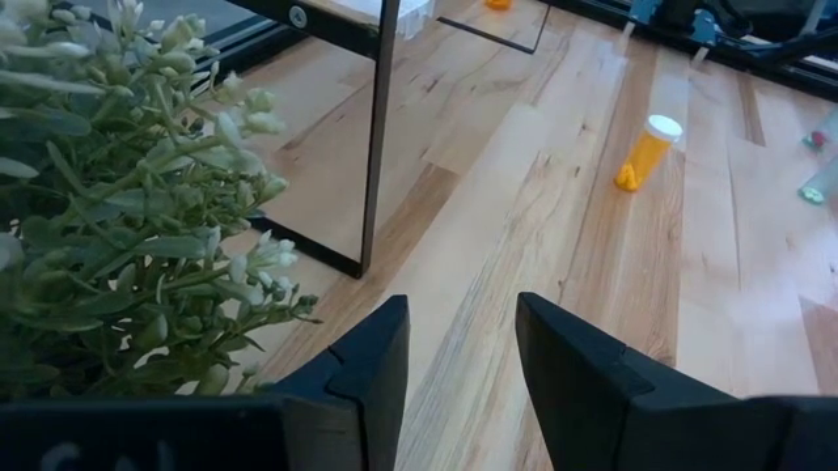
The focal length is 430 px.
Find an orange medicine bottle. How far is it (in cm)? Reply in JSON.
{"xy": [661, 132], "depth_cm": 31.9}
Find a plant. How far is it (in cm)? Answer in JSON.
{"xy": [132, 187], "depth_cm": 9.3}
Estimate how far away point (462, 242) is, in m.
0.292
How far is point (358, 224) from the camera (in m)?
0.287
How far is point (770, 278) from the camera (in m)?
0.321
